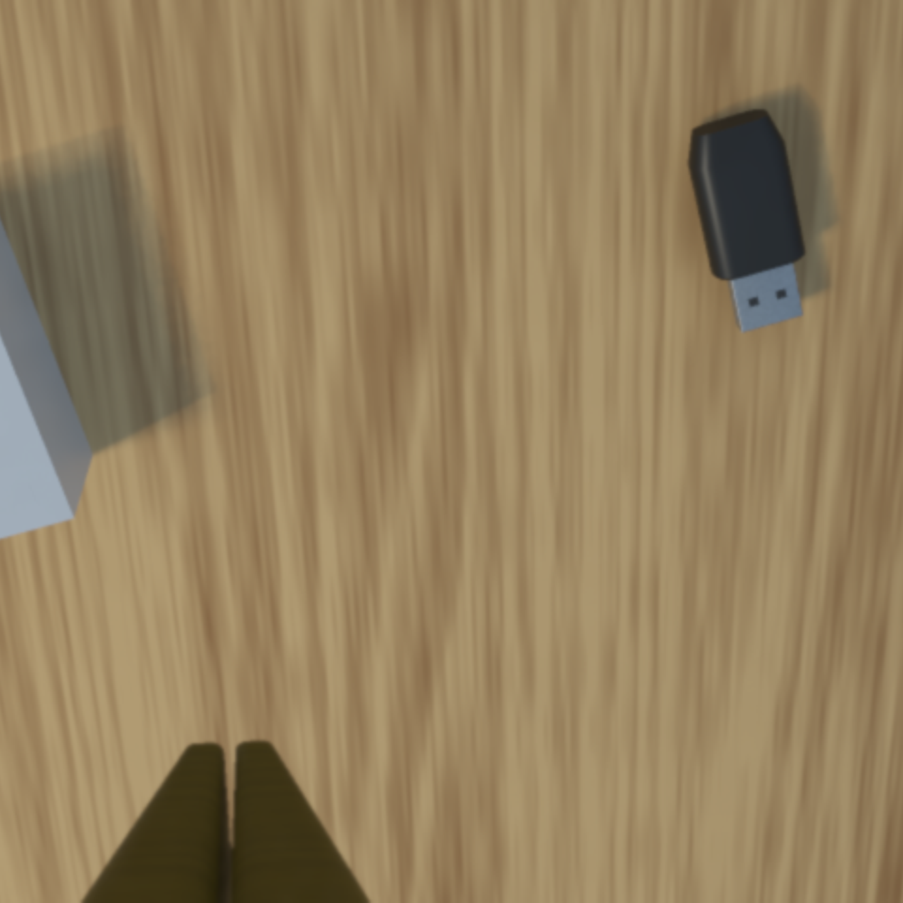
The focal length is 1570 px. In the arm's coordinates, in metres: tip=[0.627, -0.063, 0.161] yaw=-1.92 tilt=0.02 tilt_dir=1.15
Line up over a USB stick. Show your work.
USB stick: pixel (749, 215)
Going straight down, the gripper lands at: (271, 250)
Gap right in the picture: about 0.089 m
Gap up in the picture: about 0.007 m
Picture right, in the arm's axes = (cos(yaw), sin(yaw)) = (cos(-1.92), sin(-1.92)) = (-0.342, -0.940)
Picture up, in the arm's axes = (-sin(yaw), cos(yaw)) = (0.940, -0.342)
Move = gap right * picture right + gap up * picture up = 0.089 * (-0.342, -0.940) + 0.007 * (0.940, -0.342) = (-0.024, -0.086) m
New position = tip + move = (0.627, -0.063) + (-0.024, -0.086) = (0.603, -0.149) m
Distance to move = sqrt((-0.024)^2 + (-0.086)^2) = 0.089 m
Lined up before moving (within 0.02 m)? 0.089 >= 0.02, so no
